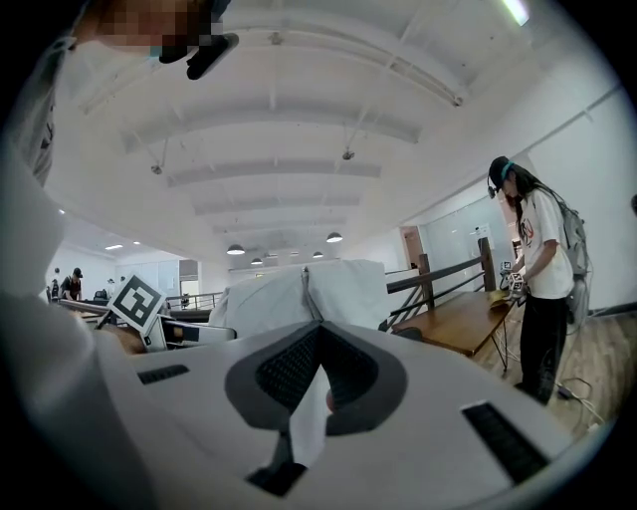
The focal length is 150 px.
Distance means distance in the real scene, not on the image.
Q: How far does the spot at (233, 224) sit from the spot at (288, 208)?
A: 2.1 m
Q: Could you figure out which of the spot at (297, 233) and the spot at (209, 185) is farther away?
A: the spot at (297, 233)
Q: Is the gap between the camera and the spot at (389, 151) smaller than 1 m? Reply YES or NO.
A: NO
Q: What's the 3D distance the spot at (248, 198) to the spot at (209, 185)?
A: 1.1 m
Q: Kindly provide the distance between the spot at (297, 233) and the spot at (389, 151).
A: 4.6 m
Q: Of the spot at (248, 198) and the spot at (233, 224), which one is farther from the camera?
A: the spot at (233, 224)
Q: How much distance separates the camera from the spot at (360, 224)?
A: 5.3 m
